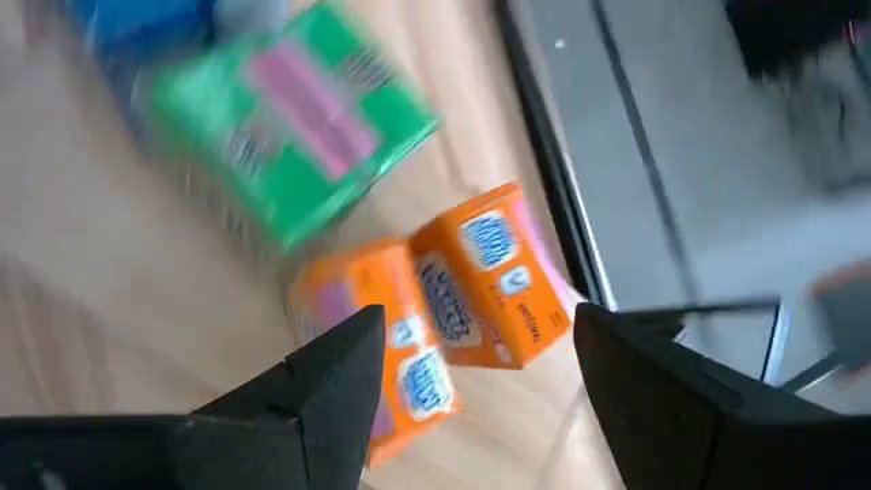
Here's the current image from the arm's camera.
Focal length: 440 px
If the green cereal box @ (291, 117) were dragged vertically to the bottom of the photo, would the bottom-left quarter contain it?
(A) yes
(B) no
(A)
Would the test x > width / 2 evaluate to true for the green cereal box @ (291, 117)?
(A) no
(B) yes
(A)
